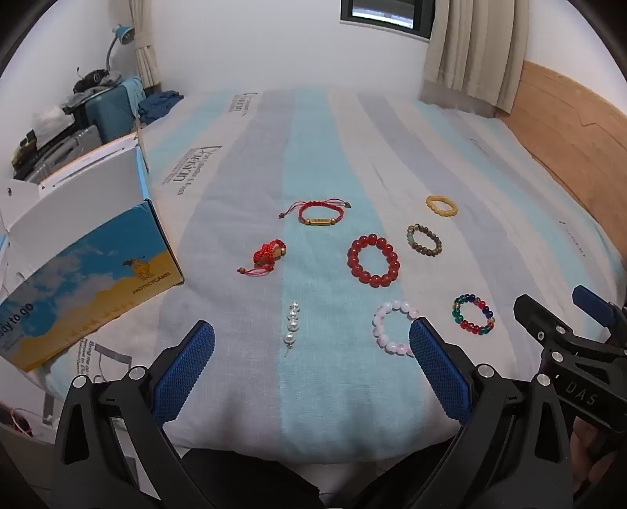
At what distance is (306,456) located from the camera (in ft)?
0.53

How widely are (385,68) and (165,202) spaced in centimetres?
121.5

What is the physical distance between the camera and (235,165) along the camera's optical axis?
1.552 feet

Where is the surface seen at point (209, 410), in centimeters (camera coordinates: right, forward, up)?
(-9.4, 17.4, -14.0)

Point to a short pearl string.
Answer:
(292, 327)

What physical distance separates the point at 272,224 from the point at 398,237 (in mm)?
182

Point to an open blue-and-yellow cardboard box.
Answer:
[84,274]

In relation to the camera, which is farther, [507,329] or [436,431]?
[507,329]

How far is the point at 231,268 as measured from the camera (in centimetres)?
28.0

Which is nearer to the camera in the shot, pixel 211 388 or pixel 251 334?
pixel 211 388

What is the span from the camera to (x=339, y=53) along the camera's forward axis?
2.835 feet

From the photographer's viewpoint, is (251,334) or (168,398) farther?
(251,334)

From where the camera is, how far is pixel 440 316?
252 mm

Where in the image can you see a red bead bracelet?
(372, 260)

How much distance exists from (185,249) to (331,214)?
21.7 centimetres

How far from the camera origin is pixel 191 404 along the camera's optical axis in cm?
17.5

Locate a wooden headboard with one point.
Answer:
(568, 129)

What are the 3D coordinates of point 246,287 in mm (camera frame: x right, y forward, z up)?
(-73, 265, -33)

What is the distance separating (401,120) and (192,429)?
1.07m

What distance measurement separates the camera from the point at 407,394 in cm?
19.4

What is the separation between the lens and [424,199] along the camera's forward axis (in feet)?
1.36
